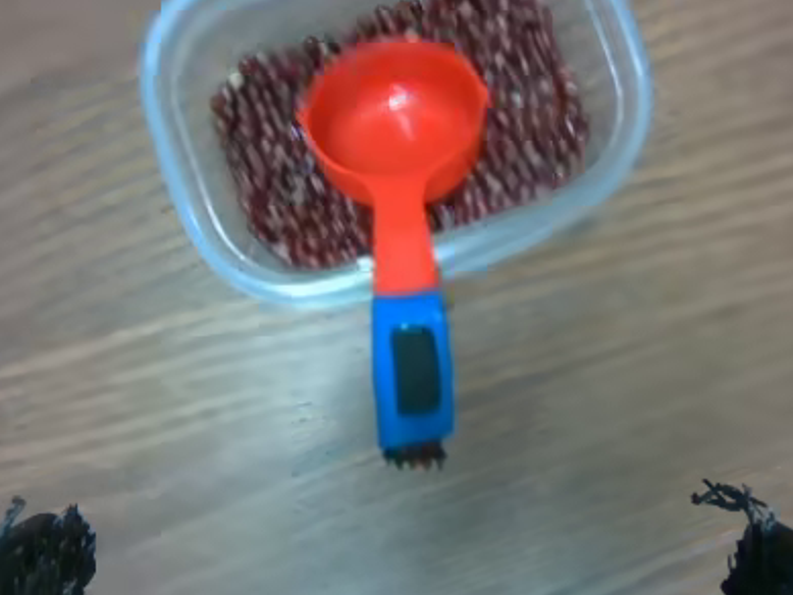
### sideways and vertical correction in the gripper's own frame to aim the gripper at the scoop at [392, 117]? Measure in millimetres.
left 11 millimetres, then up 33 millimetres

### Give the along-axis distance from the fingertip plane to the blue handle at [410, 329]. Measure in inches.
4.1 inches

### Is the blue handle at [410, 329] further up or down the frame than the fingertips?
up

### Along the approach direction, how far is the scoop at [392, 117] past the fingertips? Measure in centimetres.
19.0 centimetres

